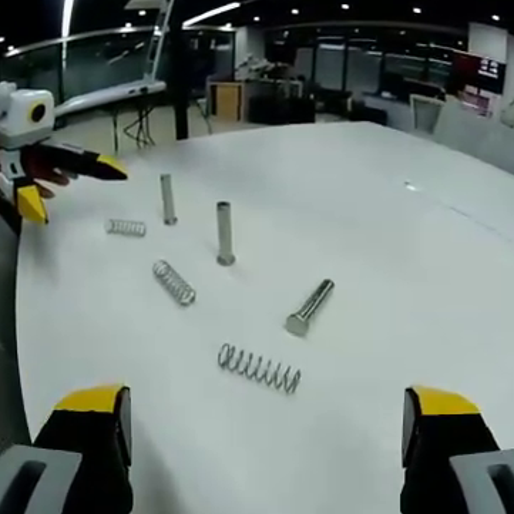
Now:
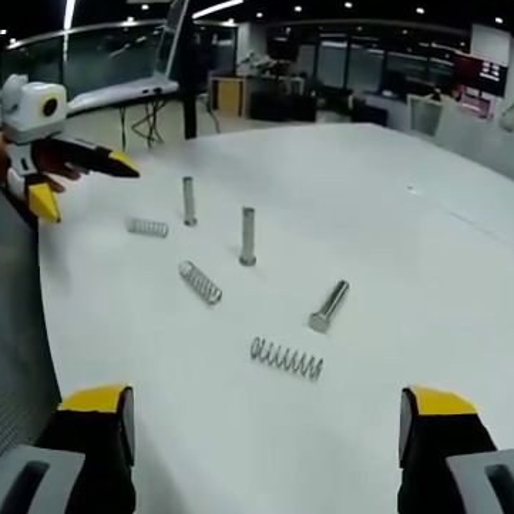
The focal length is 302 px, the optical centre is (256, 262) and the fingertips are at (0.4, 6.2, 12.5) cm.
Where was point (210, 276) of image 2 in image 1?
[184, 277]
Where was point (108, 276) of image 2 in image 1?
[84, 278]
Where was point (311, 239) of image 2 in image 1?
[296, 236]
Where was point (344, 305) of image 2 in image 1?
[327, 304]
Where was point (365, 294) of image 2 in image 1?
[352, 291]
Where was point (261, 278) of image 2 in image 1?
[239, 277]
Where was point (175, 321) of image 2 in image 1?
[145, 323]
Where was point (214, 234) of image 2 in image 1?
[193, 233]
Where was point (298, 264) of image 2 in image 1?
[280, 262]
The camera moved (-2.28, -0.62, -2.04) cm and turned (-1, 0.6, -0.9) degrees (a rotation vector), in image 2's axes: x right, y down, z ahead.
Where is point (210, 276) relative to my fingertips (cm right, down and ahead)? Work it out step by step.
Same point in image 1: (184, 277)
Lens distortion: small
With the camera's turn undone = (184, 277) rotated by (1, -0.6, 0.9) degrees = (181, 271)
Parallax in x = 181 - 210 = -29 px
Pixels from centre = 181 - 256 = -75 px
Depth = (focal length * move right - pixels from centre * move ahead) / parallax = (302 * (-2.28) - (-75) * (-2.04)) / (-29) = (-688.56 - 153) / (-29) = -841.56 / (-29) = 29.0 cm
Right of the camera = (x - centre x) * depth / focal length = (210 - 256) * 29.0 / 302 = -4.4 cm
Down from the camera = (y - centre y) * depth / focal length = (276 - 262) * 29.0 / 302 = 1.3 cm
Offset = (right, down, depth) - fingertips = (-4.4, 1.3, 29.0) - (0.4, 6.2, 12.5) = (-4.8, -4.9, 16.5) cm
Between the fingers? no
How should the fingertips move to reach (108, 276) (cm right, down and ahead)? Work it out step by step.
Same point in image 1: (84, 278)
Lens distortion: too large to triangulate
Estimated depth ~ 28.6 cm
Right of the camera ~ -15.2 cm
Down from the camera ~ 1.5 cm
Offset = (right, down, depth) - fingertips = (-15.2, 1.5, 28.6) - (0.4, 6.2, 12.5) = (-15.6, -4.7, 16.1) cm
Between the fingers? no
